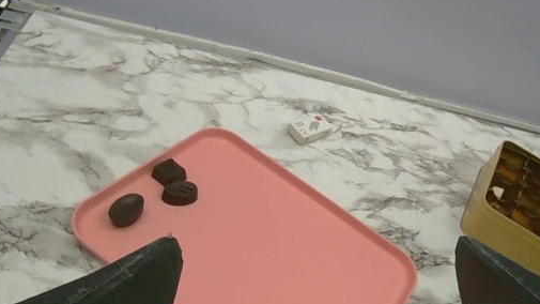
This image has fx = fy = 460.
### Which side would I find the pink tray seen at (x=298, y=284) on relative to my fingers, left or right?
Hmm, left.

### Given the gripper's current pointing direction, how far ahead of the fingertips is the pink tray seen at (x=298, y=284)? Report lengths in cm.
14.5 cm.

